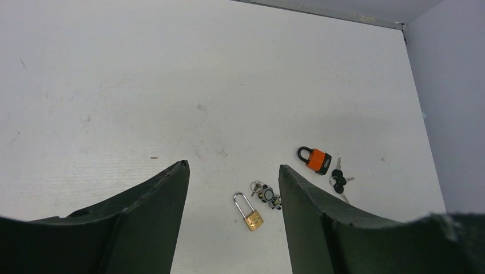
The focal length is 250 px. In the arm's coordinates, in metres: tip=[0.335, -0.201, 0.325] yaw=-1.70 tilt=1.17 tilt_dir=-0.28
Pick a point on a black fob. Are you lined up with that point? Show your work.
Black fob: at (266, 194)
Spot straight below the gripper: (178, 192)
Gap right in the picture ~ 0.162 m
Gap up in the picture ~ -0.001 m
Picture right, in the arm's axes = (cos(yaw), sin(yaw)) = (cos(-1.70), sin(-1.70)) = (-0.129, -0.992)
Picture up, in the arm's axes = (-sin(yaw), cos(yaw)) = (0.992, -0.129)
Move = gap right * picture right + gap up * picture up = 0.162 * (-0.129, -0.992) + (-0.001) * (0.992, -0.129) = (-0.022, -0.161) m
New position = tip + move = (0.335, -0.201) + (-0.022, -0.161) = (0.313, -0.362) m
Distance to move = sqrt((-0.022)**2 + (-0.161)**2) = 0.162 m
Lined up (within 0.02 m)? 0.162 >= 0.02, so no
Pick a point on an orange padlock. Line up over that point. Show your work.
Orange padlock: at (314, 159)
Spot straight below the gripper: (178, 192)
Gap right in the picture ~ 0.271 m
Gap up in the picture ~ 0.074 m
Picture right, in the arm's axes = (cos(yaw), sin(yaw)) = (cos(-1.70), sin(-1.70)) = (-0.129, -0.992)
Picture up, in the arm's axes = (-sin(yaw), cos(yaw)) = (0.992, -0.129)
Move = gap right * picture right + gap up * picture up = 0.271 * (-0.129, -0.992) + 0.074 * (0.992, -0.129) = (0.038, -0.278) m
New position = tip + move = (0.335, -0.201) + (0.038, -0.278) = (0.373, -0.479) m
Distance to move = sqrt(0.038**2 + (-0.278)**2) = 0.281 m
Lined up to begin with (within 0.02 m)? 0.281 >= 0.02, so no
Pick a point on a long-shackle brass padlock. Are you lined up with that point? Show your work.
Long-shackle brass padlock: at (253, 221)
Spot straight below the gripper: (178, 192)
Gap right in the picture ~ 0.140 m
Gap up in the picture ~ -0.048 m
Picture right, in the arm's axes = (cos(yaw), sin(yaw)) = (cos(-1.70), sin(-1.70)) = (-0.129, -0.992)
Picture up, in the arm's axes = (-sin(yaw), cos(yaw)) = (0.992, -0.129)
Move = gap right * picture right + gap up * picture up = 0.140 * (-0.129, -0.992) + (-0.048) * (0.992, -0.129) = (-0.066, -0.133) m
New position = tip + move = (0.335, -0.201) + (-0.066, -0.133) = (0.269, -0.334) m
Distance to move = sqrt((-0.066)**2 + (-0.133)**2) = 0.148 m
Lined up (within 0.02 m)? 0.148 >= 0.02, so no
